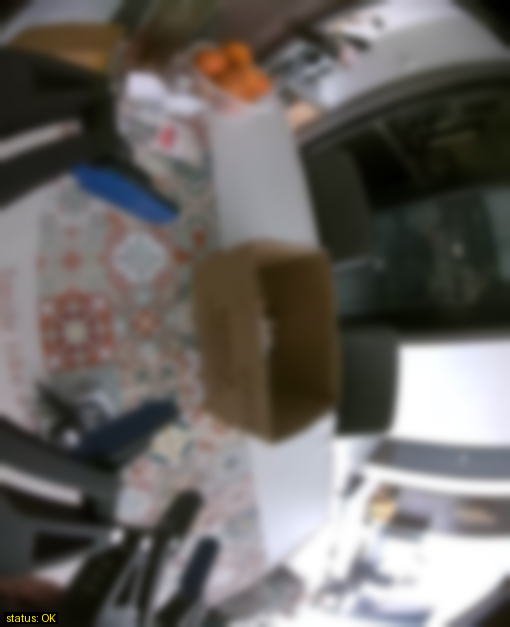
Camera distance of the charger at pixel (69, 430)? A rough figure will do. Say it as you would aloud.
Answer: two hundred seven millimetres
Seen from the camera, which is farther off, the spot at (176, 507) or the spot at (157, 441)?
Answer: the spot at (157, 441)
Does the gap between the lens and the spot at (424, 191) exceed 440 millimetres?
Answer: yes
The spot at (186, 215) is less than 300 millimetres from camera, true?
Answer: no
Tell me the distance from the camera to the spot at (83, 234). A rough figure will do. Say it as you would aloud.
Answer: two hundred sixty-two millimetres
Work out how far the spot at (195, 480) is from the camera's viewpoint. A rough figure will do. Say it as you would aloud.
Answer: three hundred forty-three millimetres
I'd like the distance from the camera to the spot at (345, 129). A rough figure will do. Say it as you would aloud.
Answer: one thousand three hundred forty-four millimetres
